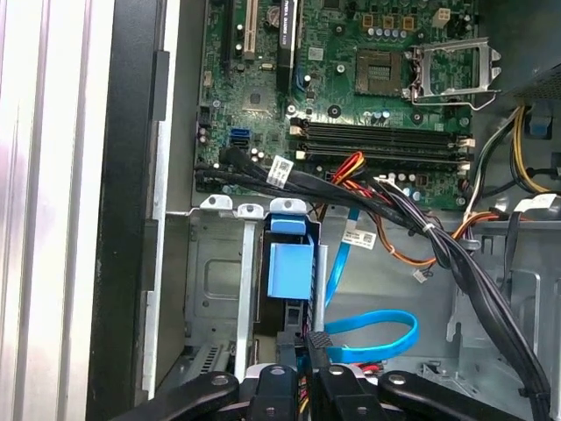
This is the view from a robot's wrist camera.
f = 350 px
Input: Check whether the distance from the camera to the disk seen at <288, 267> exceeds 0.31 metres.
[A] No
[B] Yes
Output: [A]
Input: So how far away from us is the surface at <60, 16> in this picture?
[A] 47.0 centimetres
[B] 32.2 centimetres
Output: [B]
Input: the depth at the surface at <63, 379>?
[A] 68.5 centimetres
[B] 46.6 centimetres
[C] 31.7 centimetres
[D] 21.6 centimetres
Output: [C]
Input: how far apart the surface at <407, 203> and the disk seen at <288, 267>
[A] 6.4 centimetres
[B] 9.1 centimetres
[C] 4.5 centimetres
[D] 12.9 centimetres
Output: [D]
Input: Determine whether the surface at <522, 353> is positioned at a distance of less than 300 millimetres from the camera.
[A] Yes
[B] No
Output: [A]
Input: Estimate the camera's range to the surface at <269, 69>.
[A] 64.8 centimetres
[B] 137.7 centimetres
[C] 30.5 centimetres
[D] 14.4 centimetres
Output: [C]
